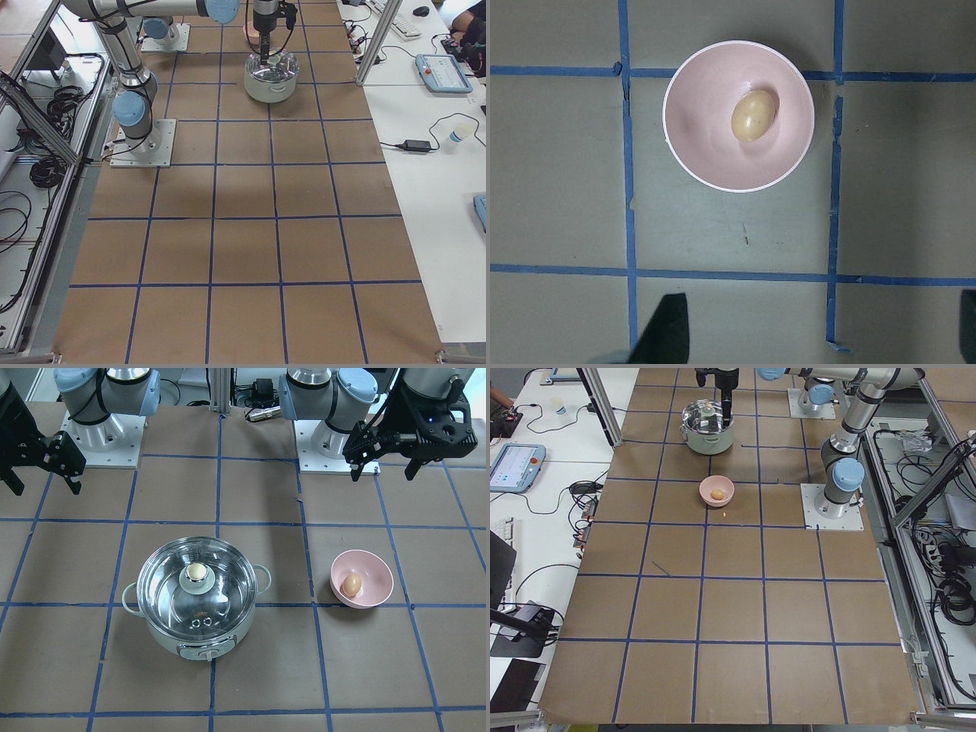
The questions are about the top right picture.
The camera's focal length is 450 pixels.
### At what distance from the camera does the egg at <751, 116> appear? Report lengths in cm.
Approx. 46.8 cm

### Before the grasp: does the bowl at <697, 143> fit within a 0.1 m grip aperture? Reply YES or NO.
NO

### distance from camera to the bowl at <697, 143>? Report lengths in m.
Approx. 0.480 m

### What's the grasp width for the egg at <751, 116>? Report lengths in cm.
Approx. 4.5 cm

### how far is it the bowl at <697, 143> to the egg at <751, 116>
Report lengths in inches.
Approx. 2.6 in

